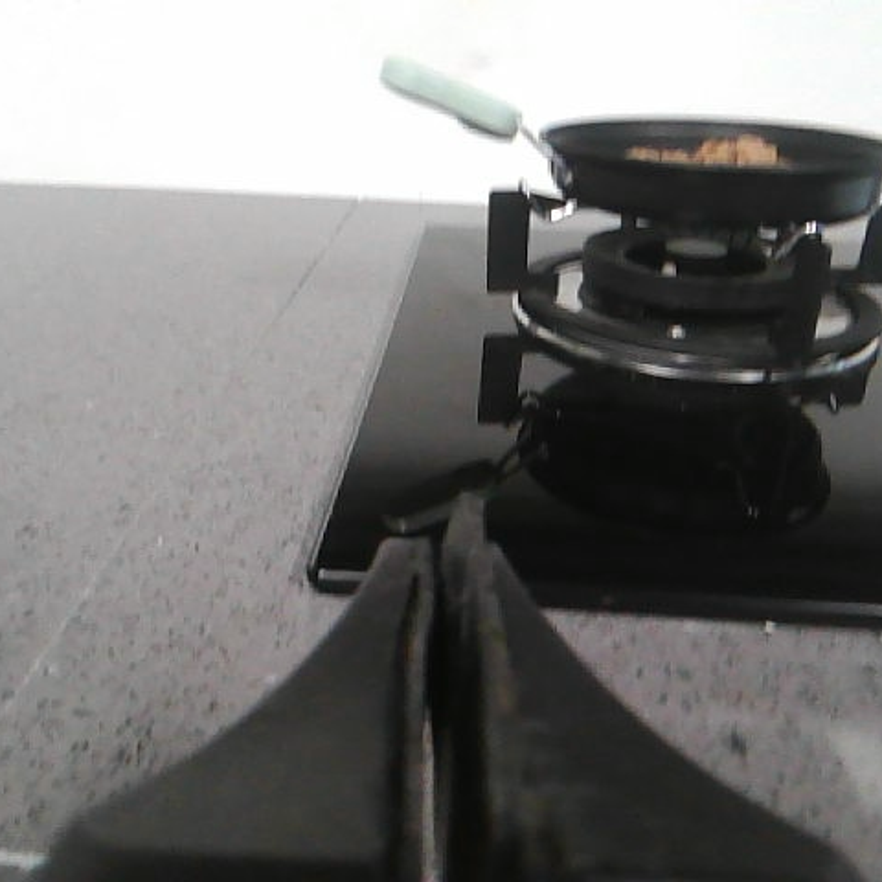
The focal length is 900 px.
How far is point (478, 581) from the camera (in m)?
0.105
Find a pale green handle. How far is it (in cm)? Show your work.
Pixel: (482, 111)
Edge pixels: (383, 65), (519, 129)
Span in pixels = sqrt((519 - 383)^2 + (129 - 65)^2) = 150 px
Actual span: about 6.4 cm
Distance = focal length * actual span / span in pixels = 900 * 6.4 / 150 = 38.4 cm
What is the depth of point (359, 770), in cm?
6.4
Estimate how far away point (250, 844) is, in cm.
5.2
